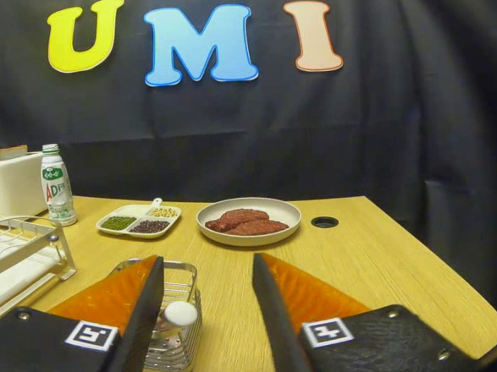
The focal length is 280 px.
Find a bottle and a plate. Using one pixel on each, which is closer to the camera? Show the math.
Bottle: at (54, 174), depth ≈ 50.5 cm
Plate: at (280, 210), depth ≈ 55.9 cm
Depths: 50.5 < 55.9
Closer: bottle
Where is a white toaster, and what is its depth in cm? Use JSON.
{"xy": [5, 178], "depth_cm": 46.5}
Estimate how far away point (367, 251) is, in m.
0.357
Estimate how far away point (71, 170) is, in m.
0.830
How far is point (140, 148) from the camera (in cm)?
82.7
